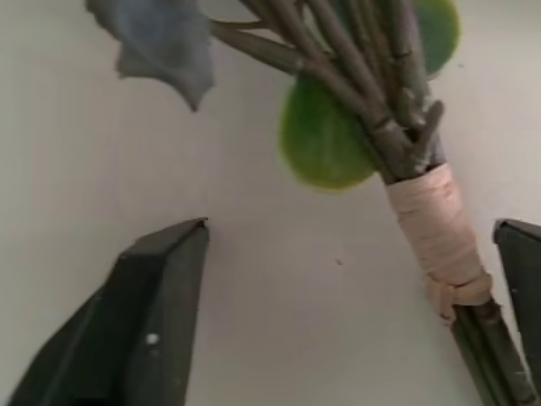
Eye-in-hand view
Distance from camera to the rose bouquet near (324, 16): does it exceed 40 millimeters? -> Yes
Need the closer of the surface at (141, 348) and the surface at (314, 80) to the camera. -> The surface at (141, 348)
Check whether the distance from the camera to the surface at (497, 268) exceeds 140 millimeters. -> No
